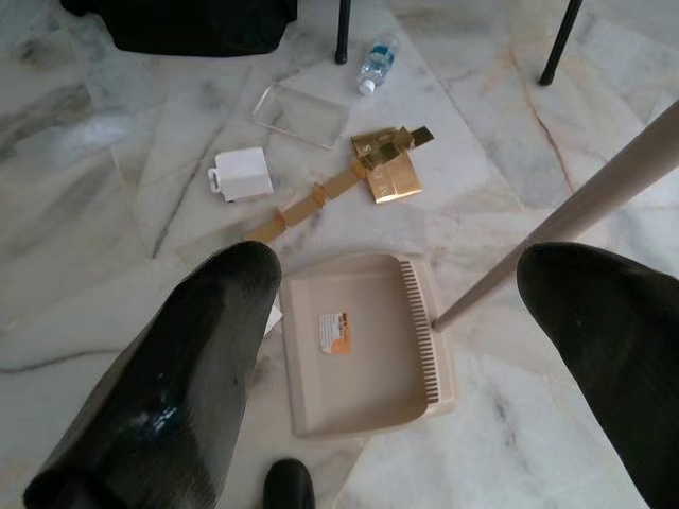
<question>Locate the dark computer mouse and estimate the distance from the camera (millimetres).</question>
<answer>not in the image</answer>
